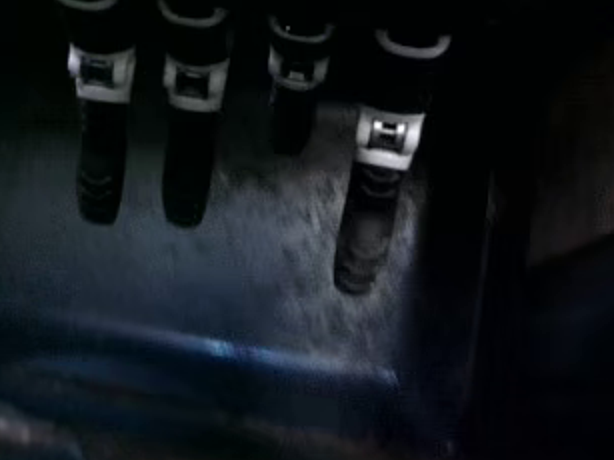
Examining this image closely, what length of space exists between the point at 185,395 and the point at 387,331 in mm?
95

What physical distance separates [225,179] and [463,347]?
0.440 ft

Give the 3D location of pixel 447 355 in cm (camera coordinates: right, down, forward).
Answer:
(6.2, 5.5, 32.5)

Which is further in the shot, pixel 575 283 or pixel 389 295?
pixel 389 295

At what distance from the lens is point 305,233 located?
34.8 centimetres

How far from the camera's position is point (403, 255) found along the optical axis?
0.345 m

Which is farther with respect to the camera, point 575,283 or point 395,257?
point 395,257

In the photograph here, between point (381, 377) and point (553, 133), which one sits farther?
point (381, 377)

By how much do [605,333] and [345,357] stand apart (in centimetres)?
17.7

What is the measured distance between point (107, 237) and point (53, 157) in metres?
0.049

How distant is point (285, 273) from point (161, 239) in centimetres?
6.1

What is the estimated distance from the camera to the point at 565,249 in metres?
0.214

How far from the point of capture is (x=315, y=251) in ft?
1.138

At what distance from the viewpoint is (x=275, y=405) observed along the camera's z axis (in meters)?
0.325

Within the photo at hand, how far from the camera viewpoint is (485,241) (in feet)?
1.067

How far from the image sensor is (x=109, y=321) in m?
0.339

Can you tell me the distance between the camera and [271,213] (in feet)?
1.146

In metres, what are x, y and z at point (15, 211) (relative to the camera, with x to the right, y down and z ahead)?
(-0.142, -0.008, 0.347)

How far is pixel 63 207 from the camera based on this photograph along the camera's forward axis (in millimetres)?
348

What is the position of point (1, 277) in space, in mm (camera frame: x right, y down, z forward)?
(-146, 24, 341)
